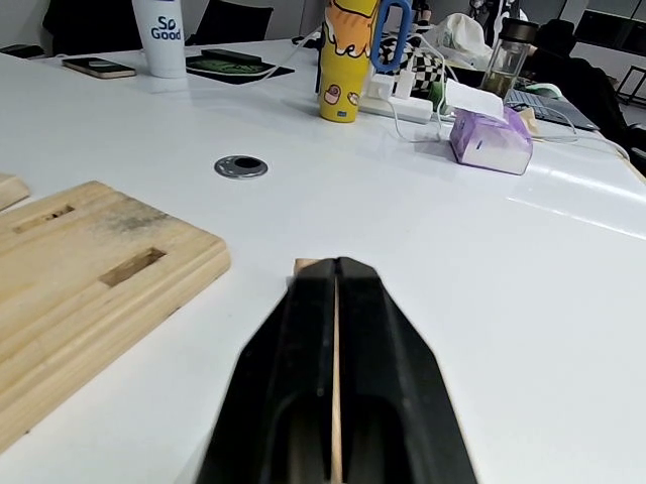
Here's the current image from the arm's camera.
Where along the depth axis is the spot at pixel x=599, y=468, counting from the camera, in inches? about 5.8in
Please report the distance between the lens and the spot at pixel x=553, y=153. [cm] about 56.5cm
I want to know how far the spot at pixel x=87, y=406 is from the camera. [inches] about 5.5in
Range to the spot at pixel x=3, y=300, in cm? about 15.0cm
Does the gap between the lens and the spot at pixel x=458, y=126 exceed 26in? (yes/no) no
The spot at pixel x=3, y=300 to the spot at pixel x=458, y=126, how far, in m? about 0.556m
